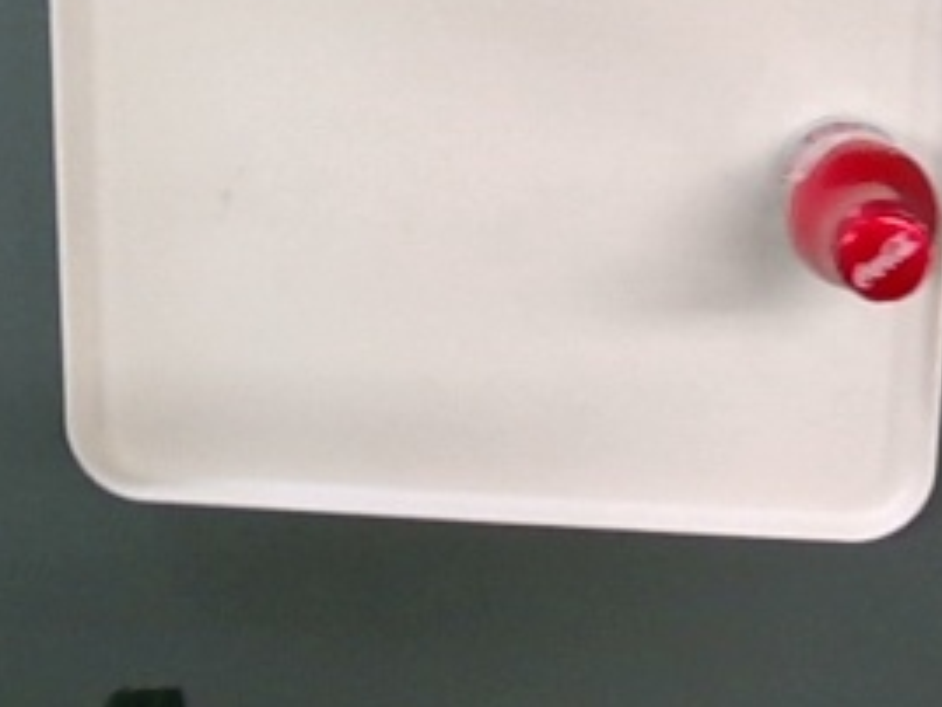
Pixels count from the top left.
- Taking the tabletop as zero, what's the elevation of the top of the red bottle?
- Approximately 147 mm.
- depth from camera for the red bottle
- Approximately 435 mm.
